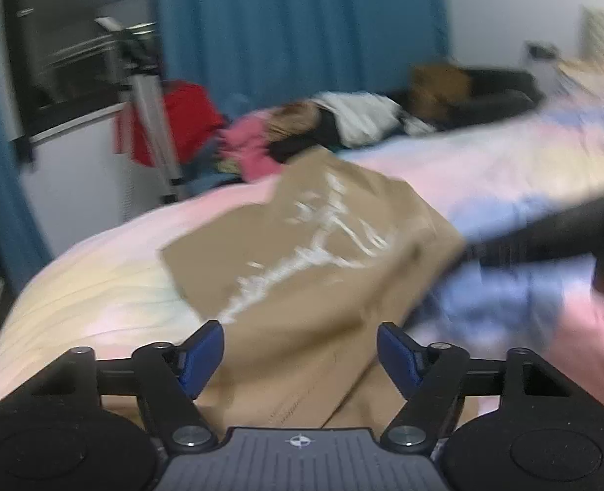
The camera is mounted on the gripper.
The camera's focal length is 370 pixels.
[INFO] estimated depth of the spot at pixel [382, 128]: 1.24 meters
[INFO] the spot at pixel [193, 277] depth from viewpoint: 0.39 meters
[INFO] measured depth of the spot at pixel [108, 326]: 0.35 meters
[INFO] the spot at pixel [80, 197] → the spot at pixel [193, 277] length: 1.35 meters
